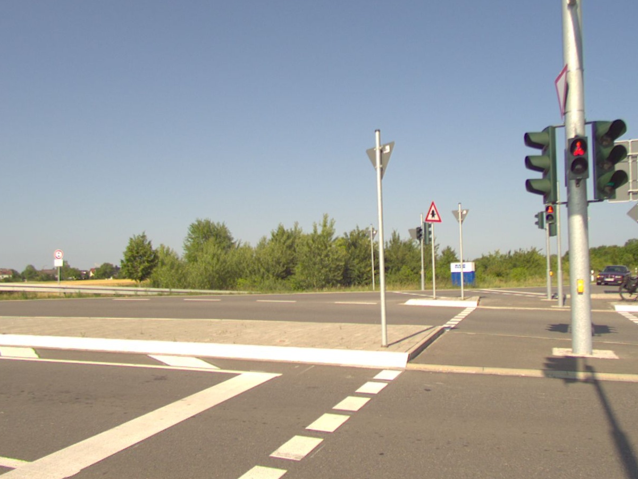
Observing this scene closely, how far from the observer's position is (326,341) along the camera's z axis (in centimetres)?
855

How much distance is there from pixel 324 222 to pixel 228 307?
21926mm

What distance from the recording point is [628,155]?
7869 millimetres

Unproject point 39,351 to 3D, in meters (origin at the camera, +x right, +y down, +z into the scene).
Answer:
(-4.81, 1.86, 8.94)

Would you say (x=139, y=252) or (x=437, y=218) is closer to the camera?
(x=437, y=218)

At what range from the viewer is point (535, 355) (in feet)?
25.1

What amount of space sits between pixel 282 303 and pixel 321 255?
60.9 ft

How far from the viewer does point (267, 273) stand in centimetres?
4024

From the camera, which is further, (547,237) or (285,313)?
(547,237)

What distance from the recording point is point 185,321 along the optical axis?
40.7ft

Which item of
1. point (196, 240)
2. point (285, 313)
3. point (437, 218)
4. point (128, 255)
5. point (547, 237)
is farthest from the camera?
point (196, 240)

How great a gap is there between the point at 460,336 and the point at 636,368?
147 inches

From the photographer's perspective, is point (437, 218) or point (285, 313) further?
point (437, 218)

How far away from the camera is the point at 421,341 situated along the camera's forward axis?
8.63 m

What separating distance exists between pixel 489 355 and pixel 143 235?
115ft

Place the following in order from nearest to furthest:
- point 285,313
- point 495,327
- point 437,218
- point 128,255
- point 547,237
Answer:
point 495,327
point 285,313
point 437,218
point 547,237
point 128,255

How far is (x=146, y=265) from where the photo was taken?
3832 cm

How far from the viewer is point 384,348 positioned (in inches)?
307

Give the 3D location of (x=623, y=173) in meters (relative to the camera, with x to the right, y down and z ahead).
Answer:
(4.37, -0.91, 7.76)

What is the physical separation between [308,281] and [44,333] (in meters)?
27.2

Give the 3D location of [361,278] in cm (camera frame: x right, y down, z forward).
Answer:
(328, 296, 4122)

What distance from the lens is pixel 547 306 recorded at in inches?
681

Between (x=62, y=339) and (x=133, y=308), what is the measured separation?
8.41 metres
